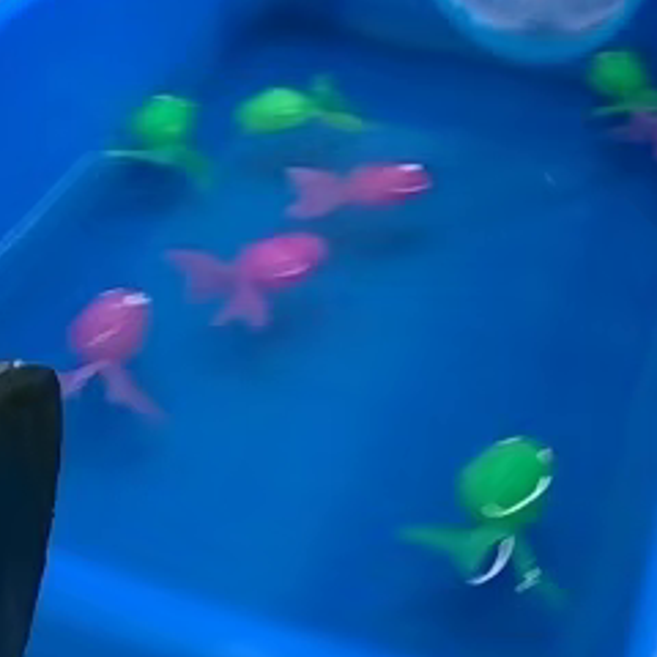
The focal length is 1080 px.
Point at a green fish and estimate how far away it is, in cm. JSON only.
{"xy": [280, 108], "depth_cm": 33.5}
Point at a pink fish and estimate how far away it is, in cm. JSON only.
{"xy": [286, 258], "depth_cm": 28.9}
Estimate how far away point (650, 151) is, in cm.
32.6
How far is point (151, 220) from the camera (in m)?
0.30
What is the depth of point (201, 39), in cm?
33.5
